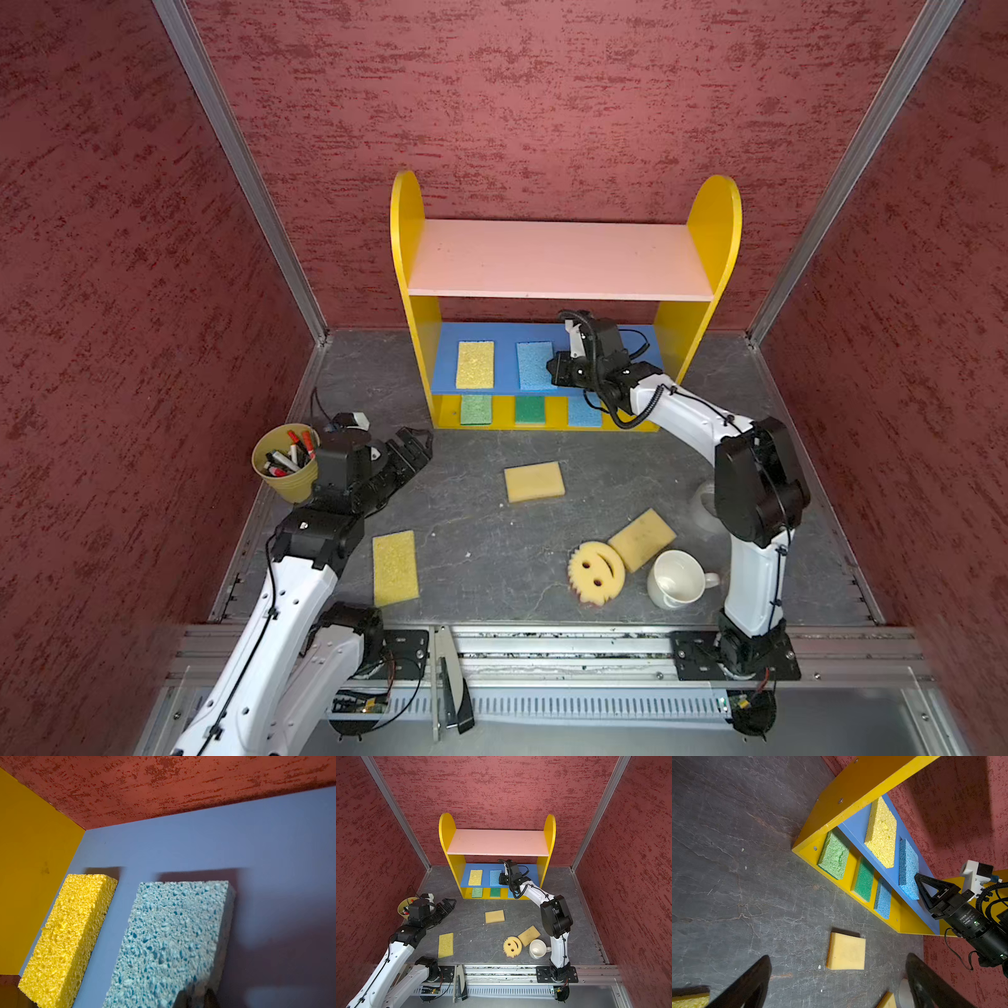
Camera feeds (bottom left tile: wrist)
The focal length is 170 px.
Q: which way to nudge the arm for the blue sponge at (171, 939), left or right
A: left
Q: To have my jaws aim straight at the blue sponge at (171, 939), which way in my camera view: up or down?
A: up
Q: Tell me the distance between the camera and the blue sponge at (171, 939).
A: 11 cm
